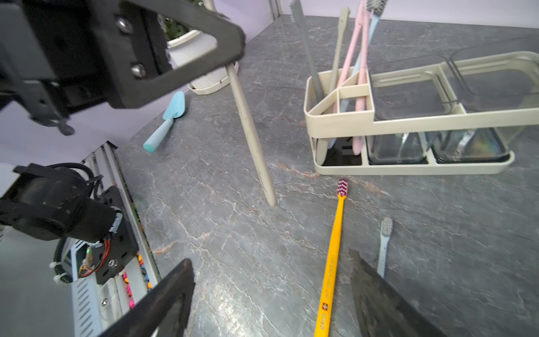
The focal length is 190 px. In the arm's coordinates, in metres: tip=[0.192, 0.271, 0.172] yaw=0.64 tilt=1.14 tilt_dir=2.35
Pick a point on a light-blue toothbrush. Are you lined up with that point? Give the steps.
Light-blue toothbrush: pixel (383, 248)
Going straight down, the gripper lands at: (313, 299)
Gap right in the image ≈ 0.086 m
Gap up in the image ≈ 0.044 m
Image right, in the arm's axes = (cos(yaw), sin(yaw)) = (cos(0.64), sin(0.64)) = (0.802, 0.597)
Image up, in the arm's axes = (-sin(yaw), cos(yaw)) = (-0.597, 0.802)
Move = gap right × image right + gap up × image up = 0.086 × (0.802, 0.597) + 0.044 × (-0.597, 0.802) = (0.043, 0.087) m
New position = tip + move = (0.192, 0.271) + (0.043, 0.087) = (0.235, 0.358) m
Distance to move = √(0.043² + 0.087²) = 0.097 m
Lined up (within 0.02 m)? 0.097 ≥ 0.02, so no
